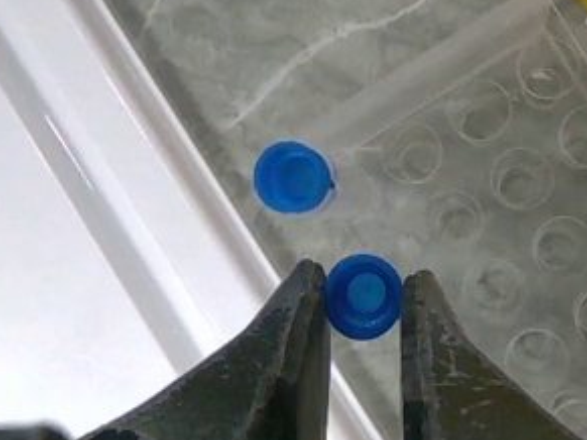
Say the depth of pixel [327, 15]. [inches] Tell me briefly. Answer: From where the picture was taken, pixel [327, 15] is about 9.6 in away.
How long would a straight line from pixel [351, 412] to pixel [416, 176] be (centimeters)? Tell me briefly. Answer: From pixel [351, 412] to pixel [416, 176] it is 6.5 cm.
